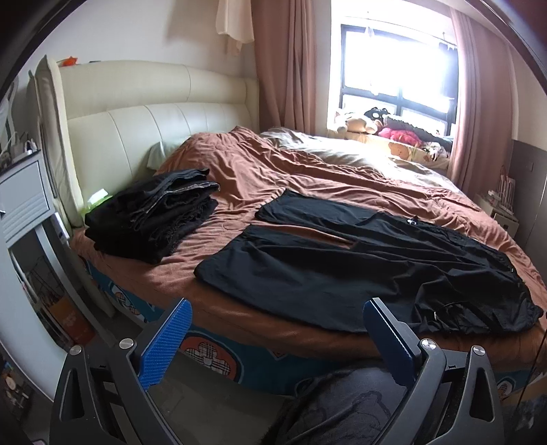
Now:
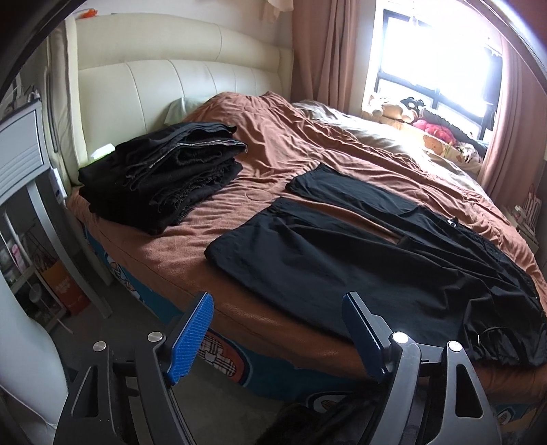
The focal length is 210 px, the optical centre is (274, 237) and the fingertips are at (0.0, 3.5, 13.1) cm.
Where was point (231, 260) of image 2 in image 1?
[213, 276]
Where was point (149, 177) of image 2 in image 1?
[147, 220]
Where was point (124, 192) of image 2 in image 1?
[129, 232]
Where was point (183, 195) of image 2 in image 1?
[173, 231]
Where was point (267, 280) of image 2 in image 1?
[240, 287]
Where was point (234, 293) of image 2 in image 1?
[218, 298]
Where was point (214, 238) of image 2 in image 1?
[200, 261]
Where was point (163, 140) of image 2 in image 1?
[153, 191]
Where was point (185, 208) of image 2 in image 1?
[175, 241]
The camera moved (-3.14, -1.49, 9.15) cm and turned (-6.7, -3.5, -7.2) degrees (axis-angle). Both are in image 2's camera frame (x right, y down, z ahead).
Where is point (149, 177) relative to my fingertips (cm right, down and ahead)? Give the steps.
Match in image 1: (147, 220)
Lens distortion: too large to triangulate
Depth ≈ 24.9 cm
Right of the camera ≈ -17.5 cm
Down from the camera ≈ -8.4 cm
Offset = (right, down, depth) − fingertips = (-17.5, -8.4, 24.9) − (0.0, 3.5, 13.1) = (-17.5, -11.9, 11.8) cm
Between the fingers? no
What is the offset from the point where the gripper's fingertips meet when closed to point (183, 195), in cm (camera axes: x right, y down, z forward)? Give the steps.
Match in image 1: (173, 231)
Lens distortion: small
Corrected for the turn = (173, 231) rotated by (6.7, 3.5, 7.2) degrees = (190, 195)
Shift in x = 190 − 183 = 7 px, too small to triangulate
Depth ≈ 32.1 cm
Right of the camera ≈ -15.1 cm
Down from the camera ≈ -7.0 cm
Offset = (right, down, depth) − fingertips = (-15.1, -7.0, 32.1) − (0.0, 3.5, 13.1) = (-15.1, -10.5, 19.0) cm
Between the fingers? no
